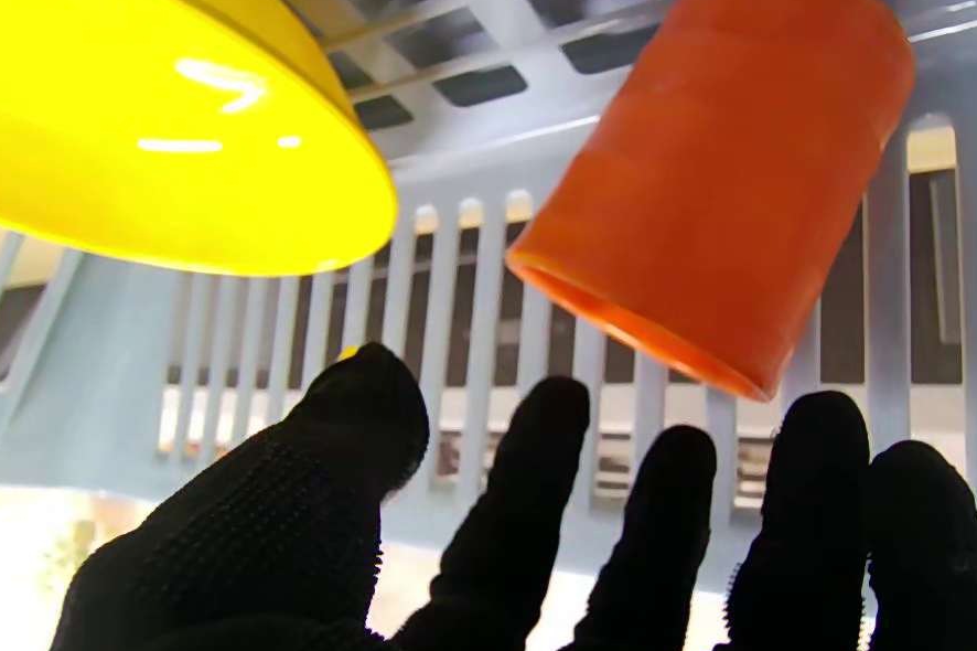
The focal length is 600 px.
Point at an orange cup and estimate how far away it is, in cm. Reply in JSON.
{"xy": [718, 184], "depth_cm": 11.6}
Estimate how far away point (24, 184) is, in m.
0.186
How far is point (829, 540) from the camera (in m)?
0.107
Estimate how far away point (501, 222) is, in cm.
21.1
